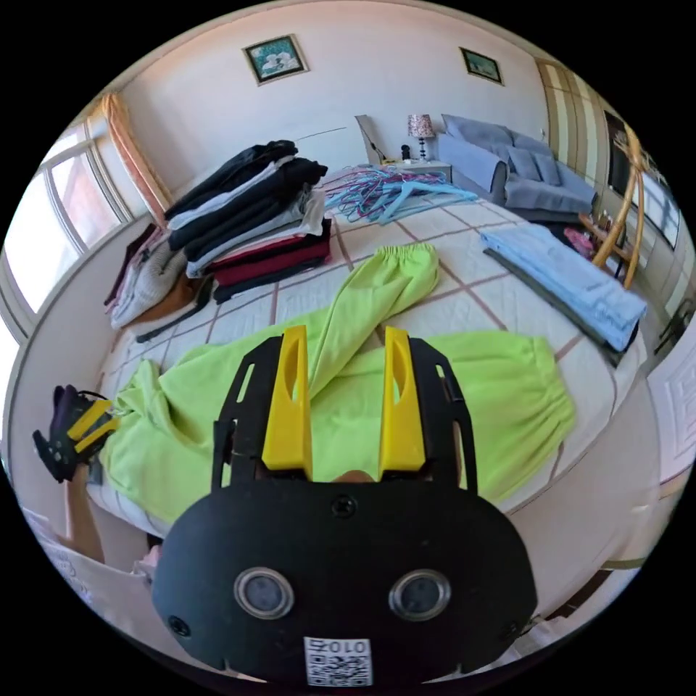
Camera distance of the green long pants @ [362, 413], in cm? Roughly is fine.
27cm
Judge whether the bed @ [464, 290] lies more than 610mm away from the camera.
no
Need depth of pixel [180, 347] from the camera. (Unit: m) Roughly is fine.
0.48m
